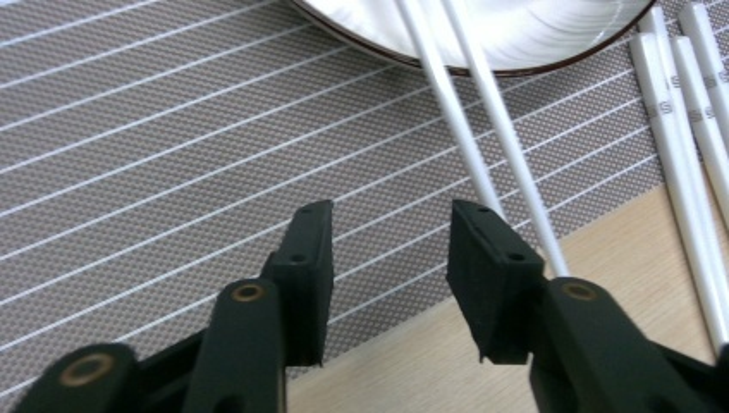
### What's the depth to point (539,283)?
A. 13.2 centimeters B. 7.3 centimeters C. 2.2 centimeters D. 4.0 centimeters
B

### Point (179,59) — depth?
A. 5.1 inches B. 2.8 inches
A

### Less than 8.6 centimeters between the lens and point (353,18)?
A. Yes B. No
B

